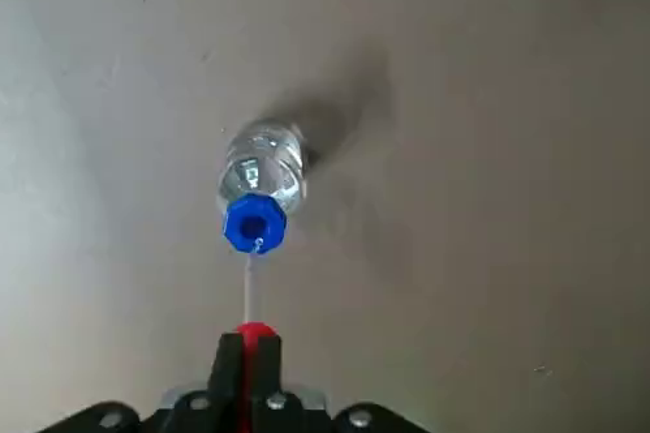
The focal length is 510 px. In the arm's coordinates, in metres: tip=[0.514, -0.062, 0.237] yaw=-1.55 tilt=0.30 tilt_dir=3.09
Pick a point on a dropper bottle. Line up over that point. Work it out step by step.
Dropper bottle: pixel (262, 172)
Spot straight below the gripper: (274, 143)
Gap right in the image: about -0.006 m
Gap up in the image: about -0.008 m
Image right, in the arm's axes = (cos(yaw), sin(yaw)) = (cos(-1.55), sin(-1.55)) = (0.021, -1.000)
Image up, in the arm's axes = (-sin(yaw), cos(yaw)) = (1.000, 0.021)
Move = gap right * image right + gap up * image up = -0.006 * (0.021, -1.000) + (-0.008) * (1.000, 0.021) = (-0.008, 0.006) m
Goal = tip + move = (0.514, -0.062) + (-0.008, 0.006) = (0.506, -0.056) m
Distance to move = sqrt((-0.008)^2 + 0.006^2) = 0.010 m
Lined up to begin with (within 0.02 m)? 0.010 < 0.02, so yes
